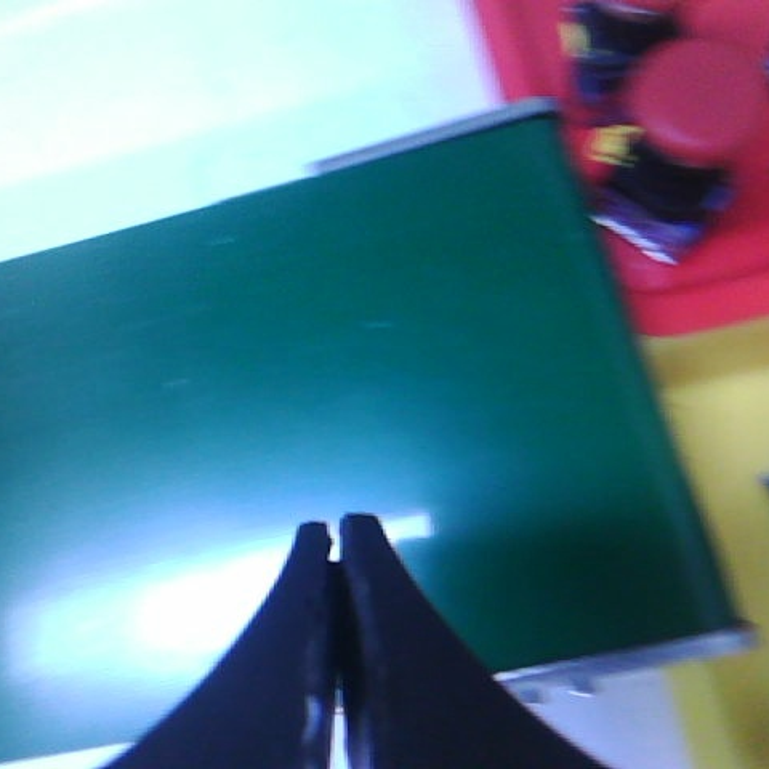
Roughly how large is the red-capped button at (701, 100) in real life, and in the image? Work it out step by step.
Physical size ≈ 3.7 cm
Endpoints: (640, 66), (754, 131)
Size in pixels = √((754 - 640)² + (131 - 66)²) = 131 px
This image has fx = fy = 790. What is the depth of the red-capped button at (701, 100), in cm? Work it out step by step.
Distance from the camera = focal length × physical size / size in pixels = 790 × 3.7 / 131 = 22.3 cm
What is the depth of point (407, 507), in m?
0.218
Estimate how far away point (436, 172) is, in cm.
24.0
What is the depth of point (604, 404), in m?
0.217
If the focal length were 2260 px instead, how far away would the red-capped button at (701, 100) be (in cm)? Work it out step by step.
Distance from the camera = focal length × physical size / size in pixels = 2260 × 3.7 / 131 = 63.8 cm
